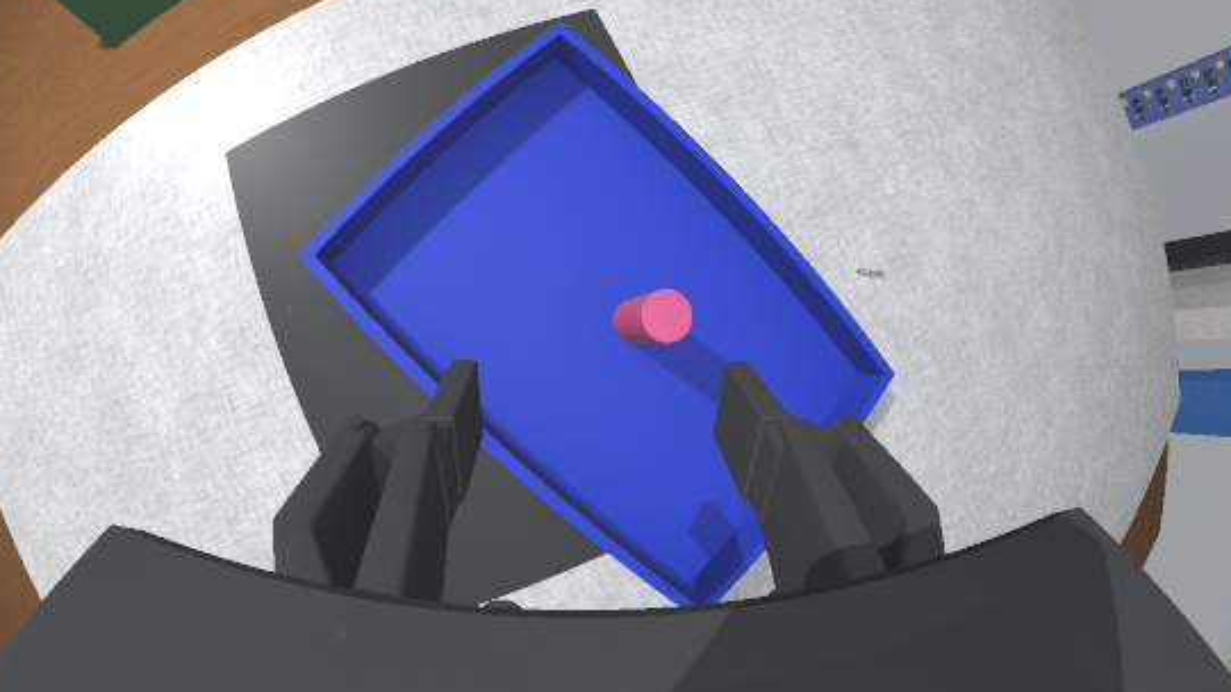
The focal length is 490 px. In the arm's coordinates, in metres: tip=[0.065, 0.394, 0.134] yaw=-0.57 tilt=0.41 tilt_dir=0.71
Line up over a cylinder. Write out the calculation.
Cylinder: at (654, 317)
Going straight down, the gripper lands at: (554, 370)
Offset right in the image ≈ 0.040 m
Offset up in the image ≈ 0.029 m
Image right, in the arm's axes = (cos(yaw), sin(yaw)) = (cos(-0.57), sin(-0.57)) = (0.842, -0.540)
Image up, in the arm's axes = (-sin(yaw), cos(yaw)) = (0.540, 0.842)
Move = offset right · image right + offset up · image up = 0.040 · (0.842, -0.540) + 0.029 · (0.540, 0.842) = (0.049, 0.003) m
New position = tip + move = (0.065, 0.394) + (0.049, 0.003) = (0.114, 0.397) m
Length of the move = √(0.049² + 0.003²) = 0.049 m
Lined up already (within 0.02 m)? 0.049 ≥ 0.02, so no
